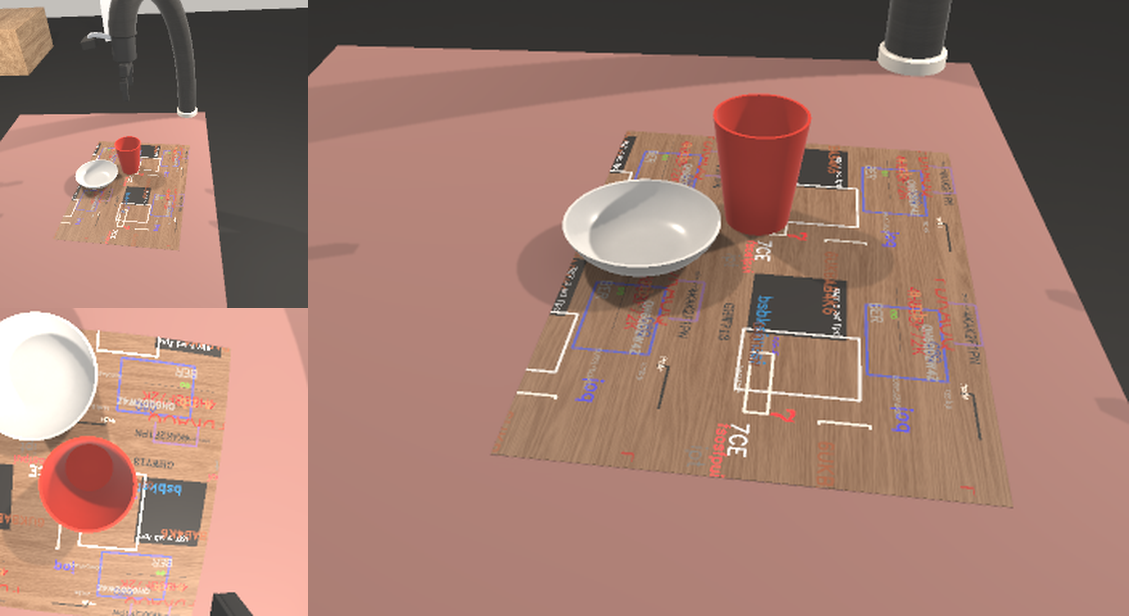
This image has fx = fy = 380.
Q1. Guess how far the cup located at [87, 484] is from the lens.
A1. Approximately 0.445 m.

Q2. Guess how far the bowl located at [33, 376] is from the lens.
A2. Approximately 0.417 m.

Q3. Guess how far pixel [41, 588] is from the lens.
A3. Approximately 0.458 m.

Q4. Guess how far pixel [239, 357] is from the lens.
A4. Approximately 0.458 m.

Q5. Guess how far pixel [187, 517] is from the lens.
A5. Approximately 0.475 m.

Q6. Guess how far pixel [46, 558] is from the lens.
A6. Approximately 0.453 m.

